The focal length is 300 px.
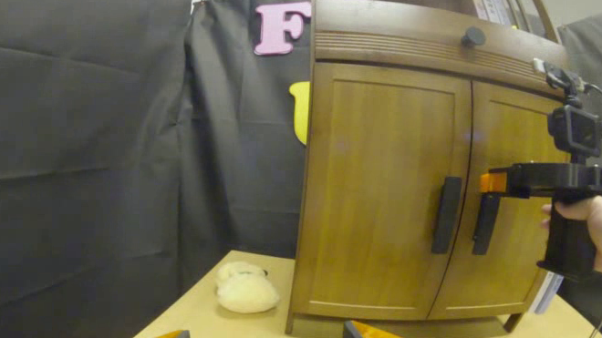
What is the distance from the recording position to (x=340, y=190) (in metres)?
0.40

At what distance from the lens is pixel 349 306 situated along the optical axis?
0.43m

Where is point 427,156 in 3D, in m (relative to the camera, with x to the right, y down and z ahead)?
(0.180, -0.022, 0.387)

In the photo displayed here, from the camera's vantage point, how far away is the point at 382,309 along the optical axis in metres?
0.42

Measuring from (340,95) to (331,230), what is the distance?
214mm

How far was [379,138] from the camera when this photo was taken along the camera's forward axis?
0.39 m

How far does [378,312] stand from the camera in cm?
42.5

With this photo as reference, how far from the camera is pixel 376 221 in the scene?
402 mm

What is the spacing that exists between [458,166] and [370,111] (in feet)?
0.52

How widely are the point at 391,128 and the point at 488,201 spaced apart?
187 mm

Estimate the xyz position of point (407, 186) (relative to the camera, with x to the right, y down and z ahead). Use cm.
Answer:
(15.1, 2.6, 39.3)

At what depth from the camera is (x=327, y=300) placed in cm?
42.8

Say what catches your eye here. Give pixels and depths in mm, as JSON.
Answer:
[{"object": "shoe cabinet", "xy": [420, 196], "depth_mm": 393}]

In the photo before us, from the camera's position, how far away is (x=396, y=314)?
0.42 meters

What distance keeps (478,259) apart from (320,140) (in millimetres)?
339
